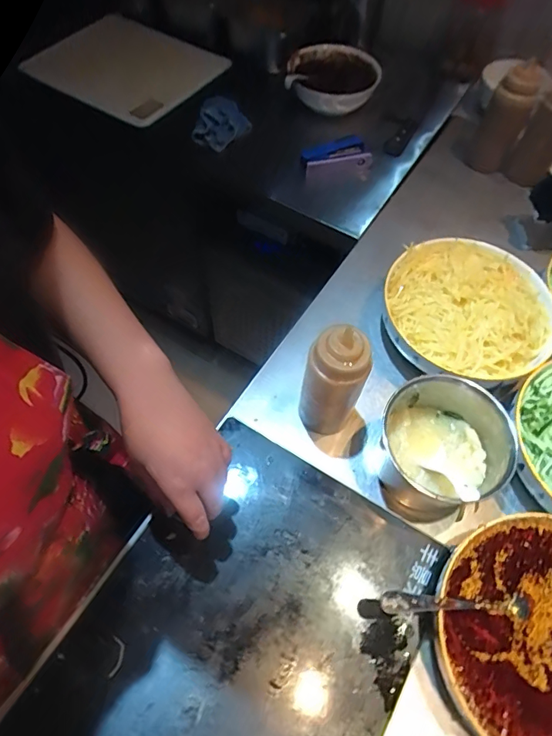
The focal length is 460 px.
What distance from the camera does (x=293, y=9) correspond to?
37.82 inches

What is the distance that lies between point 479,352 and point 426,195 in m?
0.498

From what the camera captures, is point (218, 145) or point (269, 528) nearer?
point (269, 528)

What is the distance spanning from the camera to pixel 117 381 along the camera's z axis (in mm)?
381

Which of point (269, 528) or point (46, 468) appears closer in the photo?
point (46, 468)

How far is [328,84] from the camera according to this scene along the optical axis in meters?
0.878

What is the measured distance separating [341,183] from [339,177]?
0.015 meters

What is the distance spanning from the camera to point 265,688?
1.417 ft

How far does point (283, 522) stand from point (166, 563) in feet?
0.425

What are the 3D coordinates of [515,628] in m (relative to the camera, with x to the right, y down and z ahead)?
(0.228, 0.249, 0.440)

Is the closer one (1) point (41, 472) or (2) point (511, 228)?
(1) point (41, 472)

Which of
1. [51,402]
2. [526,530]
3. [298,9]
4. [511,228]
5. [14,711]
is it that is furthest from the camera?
[298,9]

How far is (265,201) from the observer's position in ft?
2.785

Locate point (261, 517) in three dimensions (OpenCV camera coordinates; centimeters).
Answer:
(-1.6, 16.6, 51.0)

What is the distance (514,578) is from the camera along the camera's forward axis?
0.464 metres

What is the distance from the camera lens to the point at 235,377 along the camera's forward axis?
1.337 m

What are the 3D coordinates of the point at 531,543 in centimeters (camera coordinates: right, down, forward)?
(26.6, 18.3, 48.2)

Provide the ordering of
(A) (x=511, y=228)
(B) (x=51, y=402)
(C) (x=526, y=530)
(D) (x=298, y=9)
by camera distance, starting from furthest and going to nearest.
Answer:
(D) (x=298, y=9), (A) (x=511, y=228), (C) (x=526, y=530), (B) (x=51, y=402)

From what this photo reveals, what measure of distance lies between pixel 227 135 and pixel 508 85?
499 mm

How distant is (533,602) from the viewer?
453 millimetres

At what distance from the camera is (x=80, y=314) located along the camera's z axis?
0.390 metres

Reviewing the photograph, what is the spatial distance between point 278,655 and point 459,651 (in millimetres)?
170

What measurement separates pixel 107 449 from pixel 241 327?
744 mm
